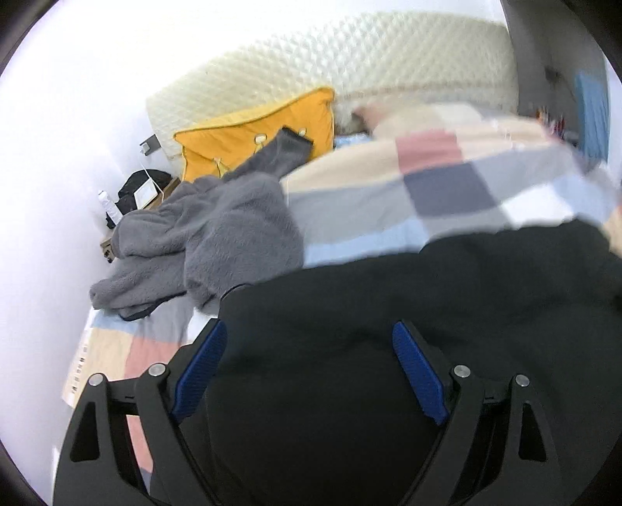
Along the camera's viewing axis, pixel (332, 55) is 651 mm out.
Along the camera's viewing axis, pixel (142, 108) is 812 mm out.
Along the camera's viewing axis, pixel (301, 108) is 686 mm out.
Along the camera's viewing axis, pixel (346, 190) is 485 mm out.
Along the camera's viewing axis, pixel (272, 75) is 707 mm out.
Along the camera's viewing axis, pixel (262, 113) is 728 mm out.
